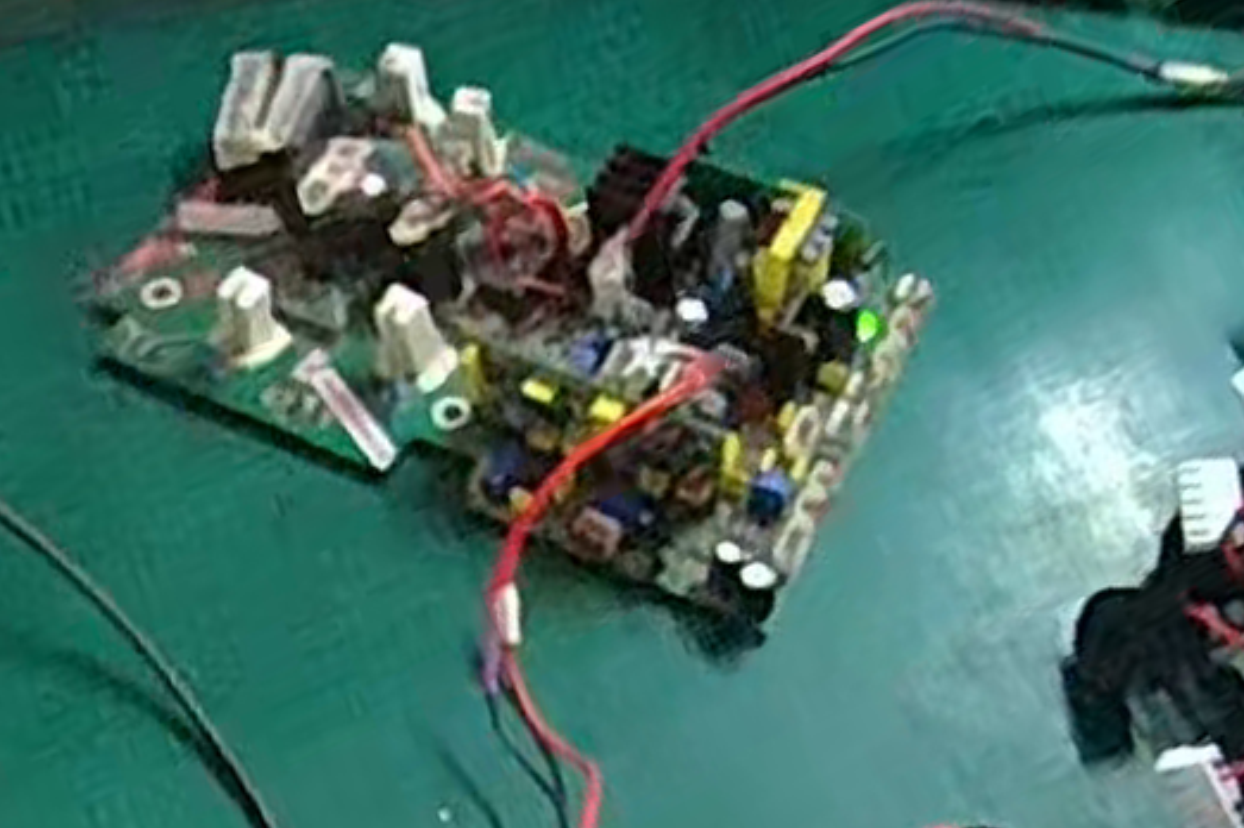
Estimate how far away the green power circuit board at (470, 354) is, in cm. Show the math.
Opposite edges: (190, 175), (859, 455)
Actual span ≈ 19.1 cm
Span in pixels = √((859 - 190)² + (455 - 175)²) = 725 px
Focal length ≈ 1810 px
Depth = focal length × actual span / span in pixels = 1810 × 19.1 / 725 = 47.7 cm
